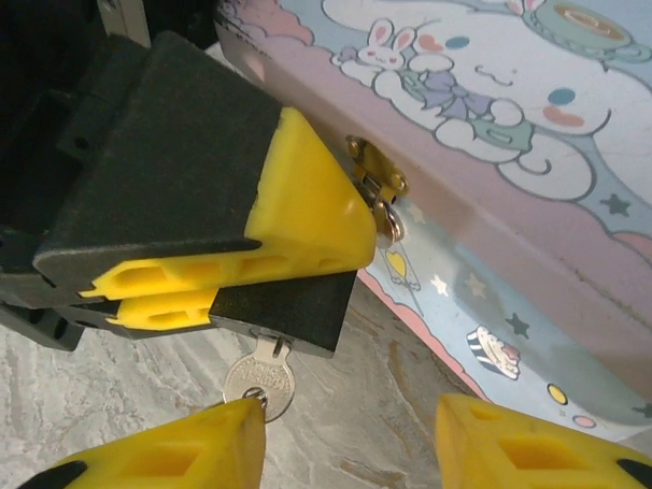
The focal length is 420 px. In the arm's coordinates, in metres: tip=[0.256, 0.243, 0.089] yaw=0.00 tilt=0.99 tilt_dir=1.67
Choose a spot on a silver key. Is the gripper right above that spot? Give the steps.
Silver key: pixel (259, 383)
Spot straight below the gripper: (381, 452)
Error right in the image ≈ -0.021 m
Error up in the image ≈ 0.008 m
Image right, in the arm's axes = (cos(yaw), sin(yaw)) = (cos(0.00), sin(0.00)) = (1.000, 0.000)
Image up, in the arm's axes = (-sin(yaw), cos(yaw)) = (0.000, 1.000)
Move = error right * image right + error up * image up = -0.021 * (1.000, 0.000) + 0.008 * (0.000, 1.000) = (-0.021, 0.008) m
Goal = tip + move = (0.256, 0.243) + (-0.021, 0.008) = (0.235, 0.251) m
Distance to move = sqrt((-0.021)^2 + 0.008^2) = 0.022 m
Lined up (within 0.02 m)? 0.022 >= 0.02, so no
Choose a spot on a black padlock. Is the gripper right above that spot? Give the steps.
Black padlock: pixel (292, 306)
Spot straight below the gripper: (381, 452)
Error right in the image ≈ -0.012 m
Error up in the image ≈ 0.025 m
Image right, in the arm's axes = (cos(yaw), sin(yaw)) = (cos(0.00), sin(0.00)) = (1.000, 0.000)
Image up, in the arm's axes = (-sin(yaw), cos(yaw)) = (0.000, 1.000)
Move = error right * image right + error up * image up = -0.012 * (1.000, 0.000) + 0.025 * (0.000, 1.000) = (-0.012, 0.025) m
Goal = tip + move = (0.256, 0.243) + (-0.012, 0.025) = (0.244, 0.268) m
Distance to move = sqrt((-0.012)^2 + 0.025^2) = 0.028 m
Lined up (within 0.02 m)? 0.028 >= 0.02, so no
